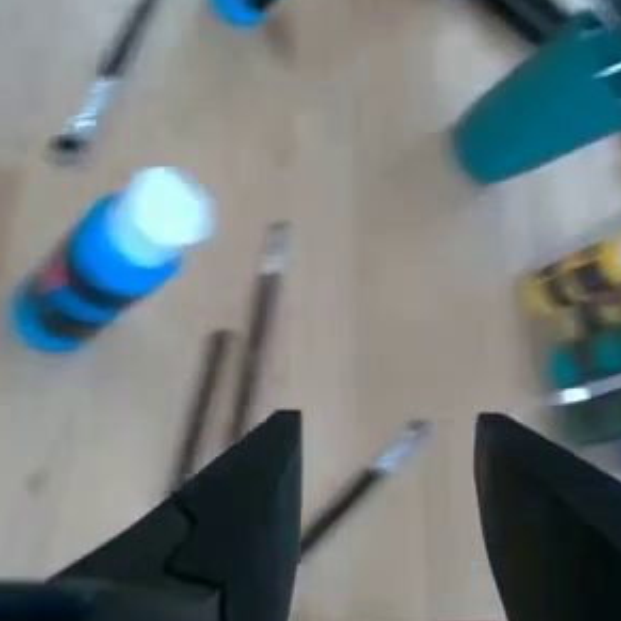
1. For a two-finger grasp, how wide is the blue bottle at column 114, row 261? Answer in millimeters. Just the number.
31
2. Give the depth of the blue bottle at column 114, row 261 relative to the camera. Answer in millimeters. Just the number.
221
